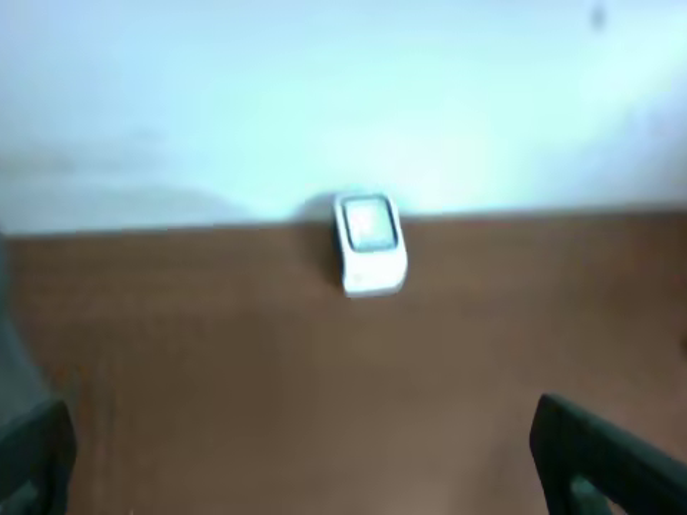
**Tell me the distance from the camera to pixel (636, 130). Use centimeters. Return JSON.**
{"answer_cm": 72.1}

**Estimate the camera's range to pixel (169, 122). Use centimeters. Return JSON.**
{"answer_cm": 55.6}

**which one is more distant pixel (500, 305) or pixel (178, 106)
Return JSON.**
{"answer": "pixel (500, 305)"}

